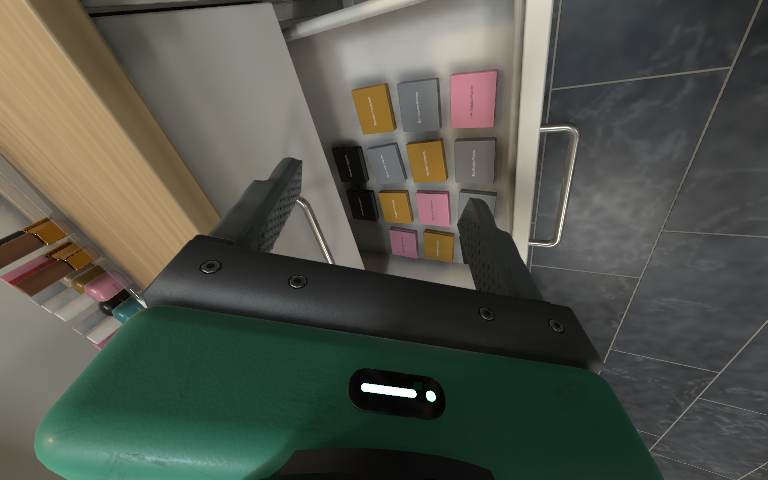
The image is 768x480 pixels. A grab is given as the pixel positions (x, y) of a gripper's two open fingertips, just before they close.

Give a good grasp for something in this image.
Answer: [[415, 204], [455, 208]]

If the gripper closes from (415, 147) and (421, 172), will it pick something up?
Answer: No

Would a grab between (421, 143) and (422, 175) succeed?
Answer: No

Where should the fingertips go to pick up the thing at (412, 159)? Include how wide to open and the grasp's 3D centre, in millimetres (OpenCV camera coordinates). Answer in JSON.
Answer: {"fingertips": [[421, 134], [423, 183]], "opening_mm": 86, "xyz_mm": [65, -135, 487]}

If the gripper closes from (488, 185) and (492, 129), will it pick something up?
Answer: Yes

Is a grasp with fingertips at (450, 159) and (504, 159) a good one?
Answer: Yes

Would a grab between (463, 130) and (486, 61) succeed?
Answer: Yes

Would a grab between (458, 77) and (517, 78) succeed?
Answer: No

